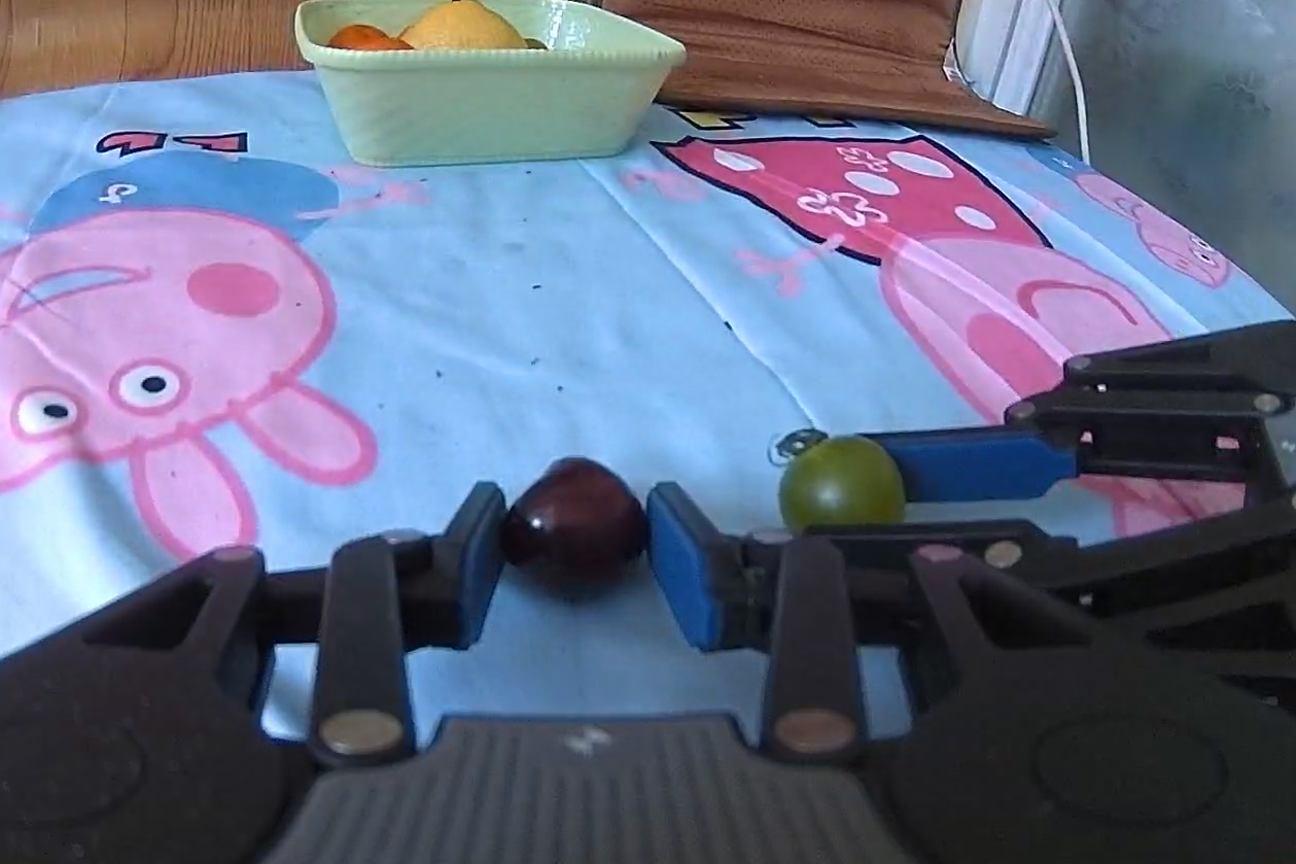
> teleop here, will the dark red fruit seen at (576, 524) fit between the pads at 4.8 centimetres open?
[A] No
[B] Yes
[B] Yes
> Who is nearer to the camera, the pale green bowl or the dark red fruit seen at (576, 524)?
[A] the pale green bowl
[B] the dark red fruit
[B] the dark red fruit
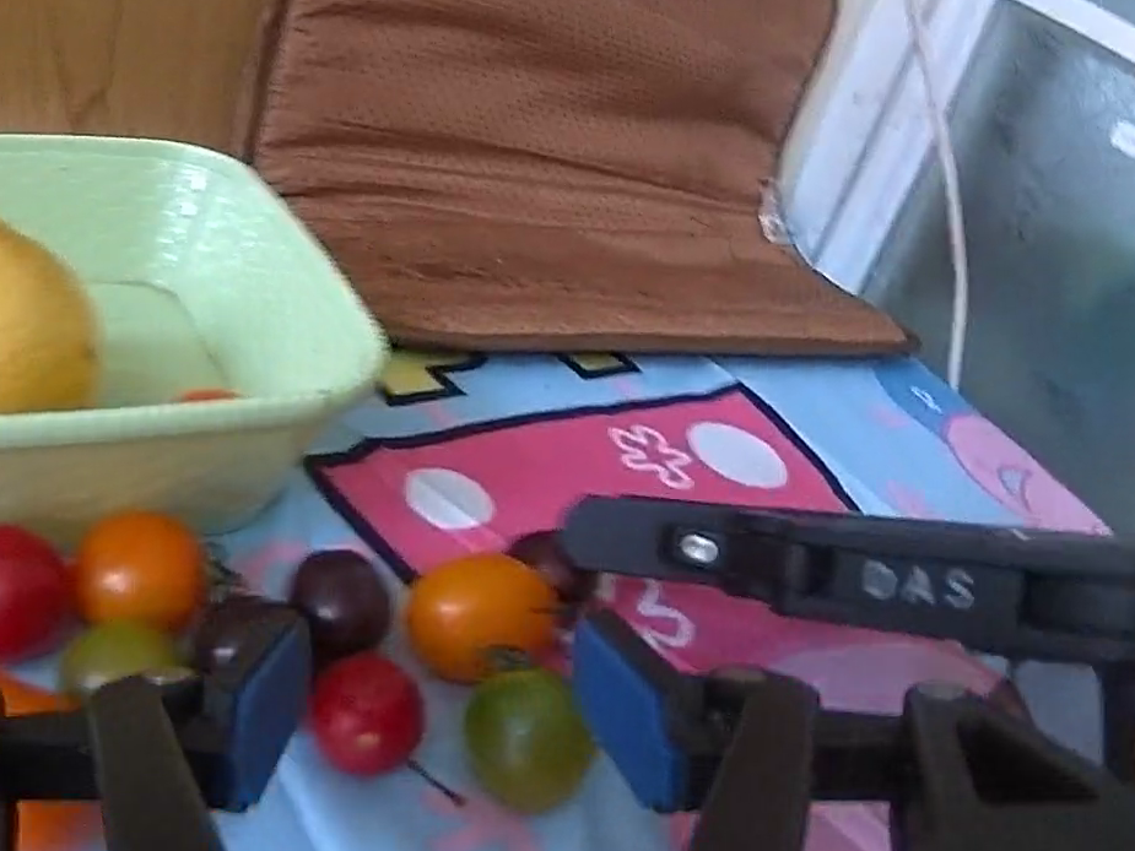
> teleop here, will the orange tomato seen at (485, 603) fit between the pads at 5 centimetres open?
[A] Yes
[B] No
[A] Yes
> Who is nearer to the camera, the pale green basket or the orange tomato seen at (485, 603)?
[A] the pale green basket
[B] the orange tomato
[B] the orange tomato
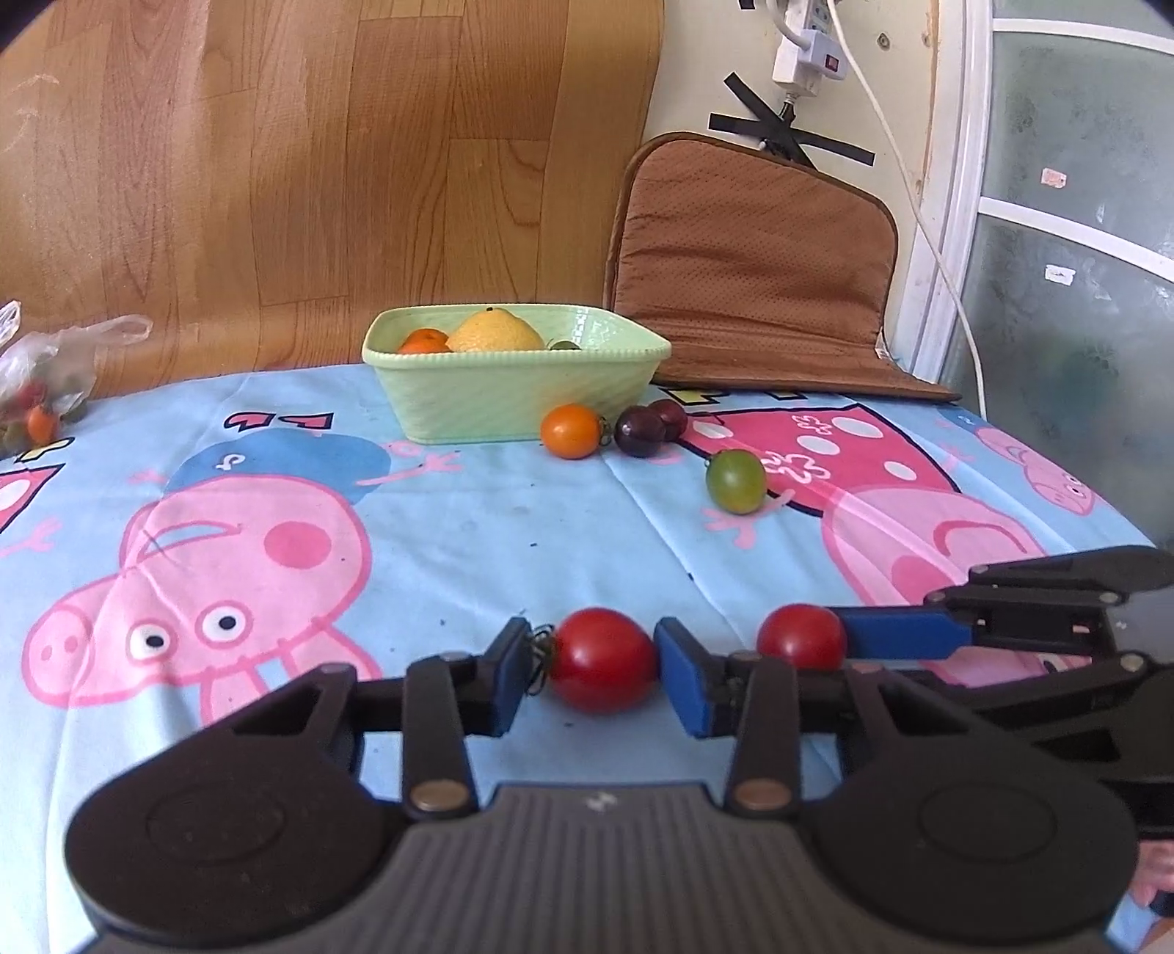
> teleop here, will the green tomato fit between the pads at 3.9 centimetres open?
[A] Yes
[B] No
[A] Yes
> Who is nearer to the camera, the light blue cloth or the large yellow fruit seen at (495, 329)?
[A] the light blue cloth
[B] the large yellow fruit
[A] the light blue cloth
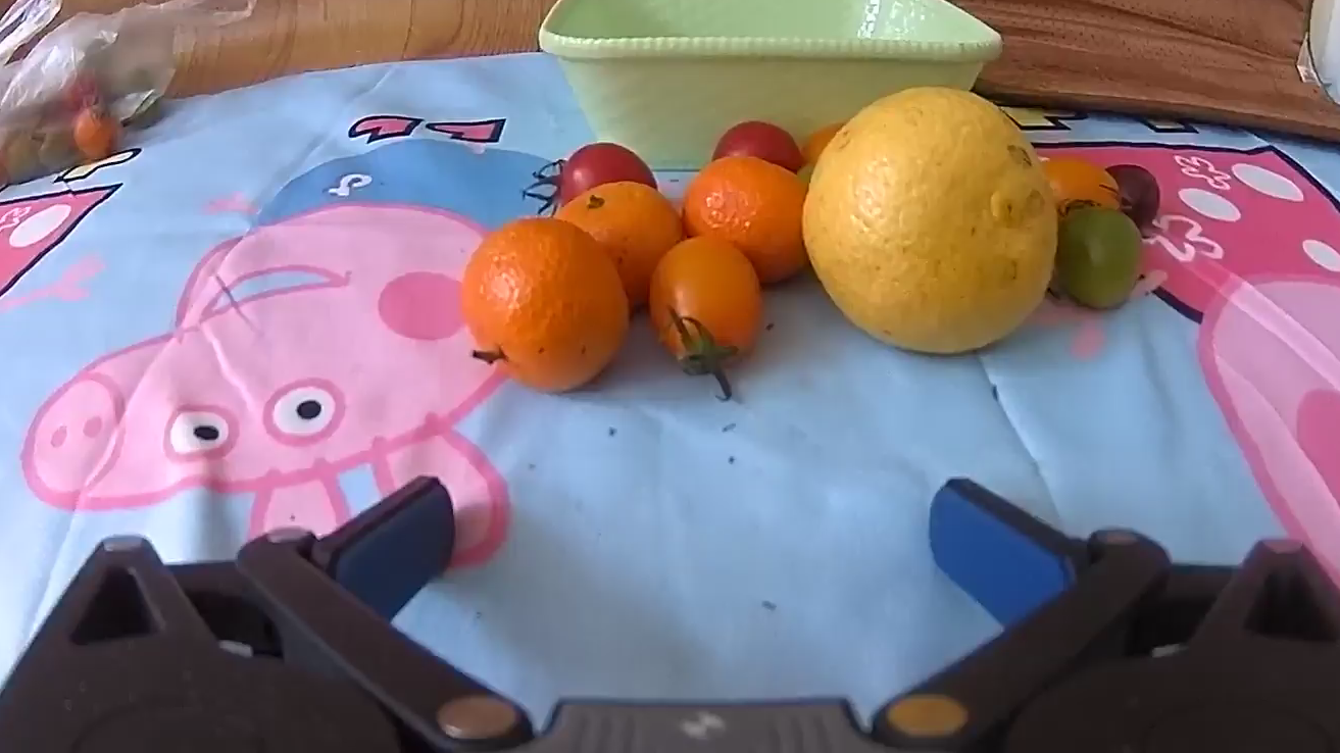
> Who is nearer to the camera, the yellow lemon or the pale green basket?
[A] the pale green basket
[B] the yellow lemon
[B] the yellow lemon
